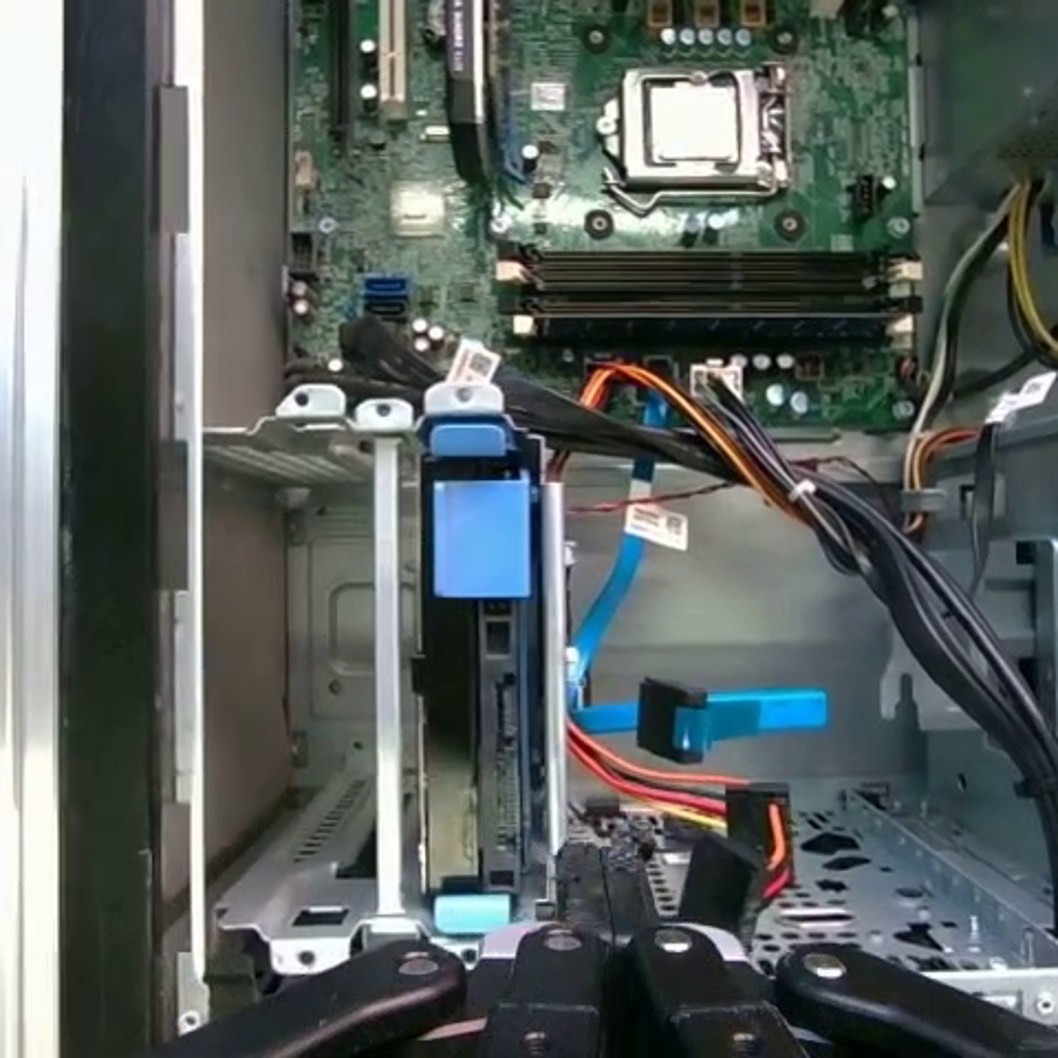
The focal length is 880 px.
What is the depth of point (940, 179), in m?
0.340
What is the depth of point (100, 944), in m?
0.175
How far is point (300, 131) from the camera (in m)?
0.337
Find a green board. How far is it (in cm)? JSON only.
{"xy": [355, 197], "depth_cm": 33.7}
